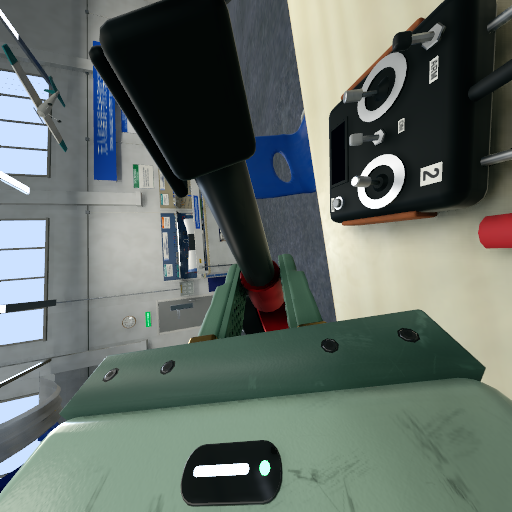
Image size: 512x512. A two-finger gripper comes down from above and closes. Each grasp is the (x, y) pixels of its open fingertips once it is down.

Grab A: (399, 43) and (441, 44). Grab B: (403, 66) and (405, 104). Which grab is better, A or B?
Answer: A

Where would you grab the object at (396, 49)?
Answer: [[423, 18], [423, 62]]

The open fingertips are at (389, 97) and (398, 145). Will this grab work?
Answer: No

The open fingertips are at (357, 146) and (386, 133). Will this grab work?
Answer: Yes

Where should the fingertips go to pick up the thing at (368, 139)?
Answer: [[370, 123], [375, 152]]

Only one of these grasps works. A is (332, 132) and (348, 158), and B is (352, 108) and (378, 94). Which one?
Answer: B

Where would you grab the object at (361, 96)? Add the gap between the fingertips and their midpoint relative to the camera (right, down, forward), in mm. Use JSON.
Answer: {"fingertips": [[367, 80], [370, 109]], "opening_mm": 32, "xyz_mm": [123, -176, 208]}

